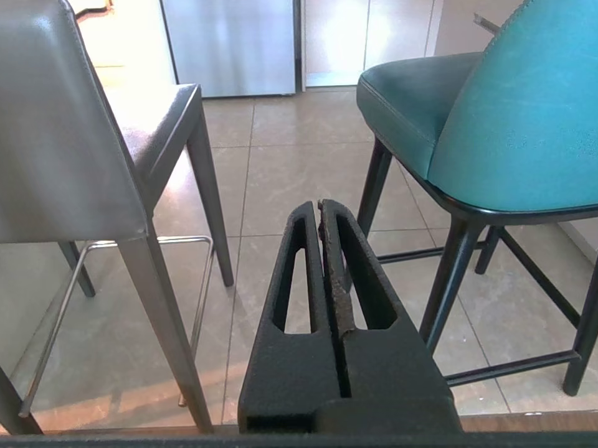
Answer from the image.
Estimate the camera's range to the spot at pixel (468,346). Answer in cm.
98 cm from the camera.
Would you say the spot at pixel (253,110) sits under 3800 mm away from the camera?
yep
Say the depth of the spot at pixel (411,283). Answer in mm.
It's 1144 mm away.
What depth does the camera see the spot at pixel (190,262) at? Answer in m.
Approximately 1.22 m.
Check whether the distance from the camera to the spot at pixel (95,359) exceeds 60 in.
nope
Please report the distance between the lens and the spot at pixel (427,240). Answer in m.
Somewhere near 1.28 m.
